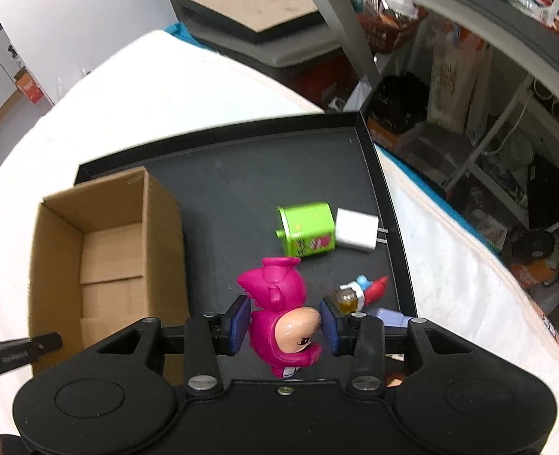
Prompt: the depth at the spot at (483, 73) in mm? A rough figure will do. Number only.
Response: 355

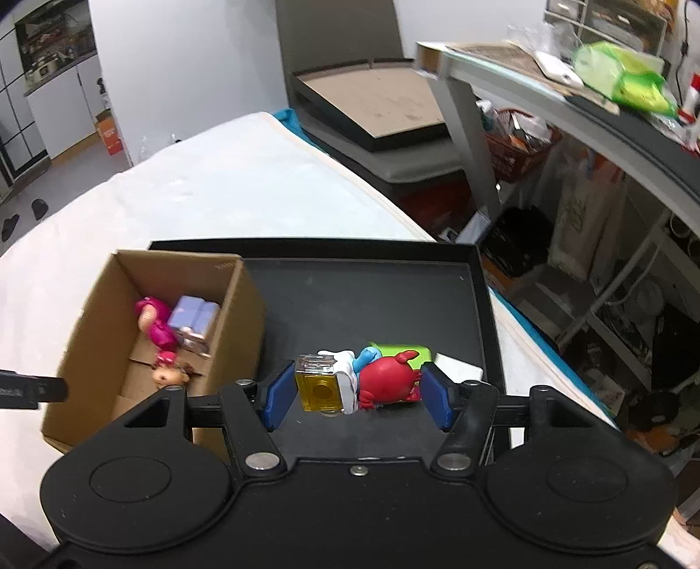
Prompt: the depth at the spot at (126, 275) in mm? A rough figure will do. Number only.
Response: 262

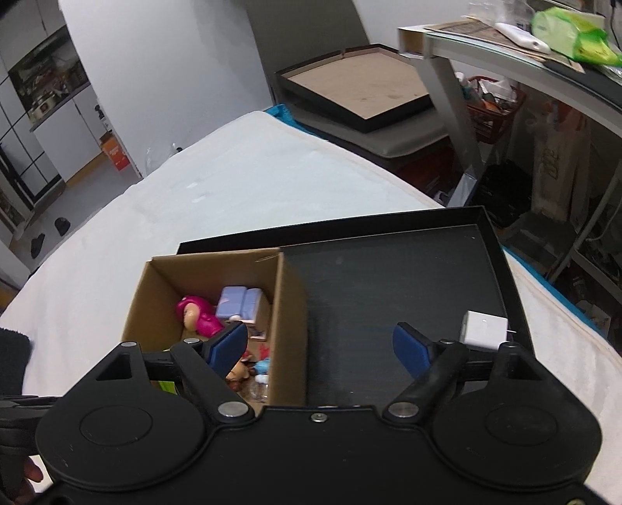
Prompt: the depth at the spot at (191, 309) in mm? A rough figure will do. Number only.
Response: 274

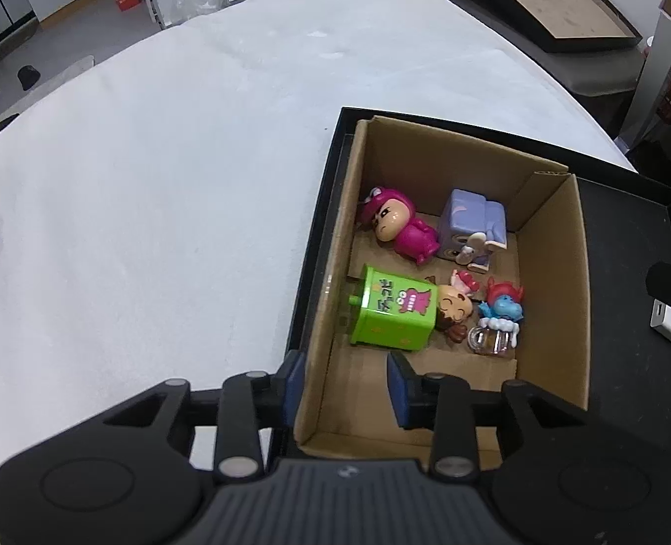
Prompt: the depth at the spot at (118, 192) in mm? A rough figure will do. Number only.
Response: 313

